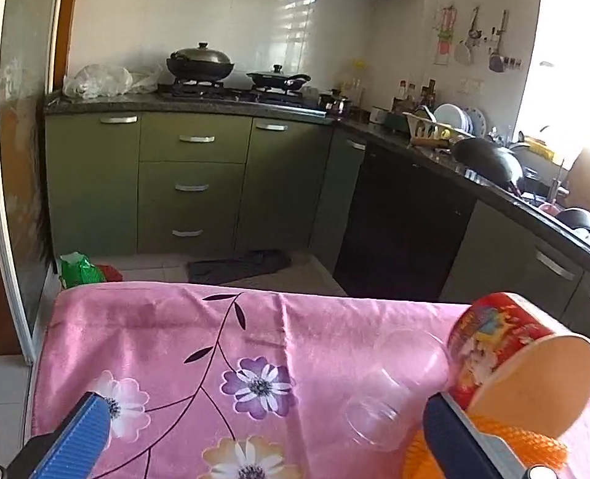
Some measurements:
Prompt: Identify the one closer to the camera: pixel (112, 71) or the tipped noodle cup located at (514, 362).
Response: the tipped noodle cup located at (514, 362)

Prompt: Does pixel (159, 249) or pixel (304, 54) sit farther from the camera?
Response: pixel (304, 54)

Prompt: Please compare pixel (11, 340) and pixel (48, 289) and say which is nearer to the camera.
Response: pixel (11, 340)

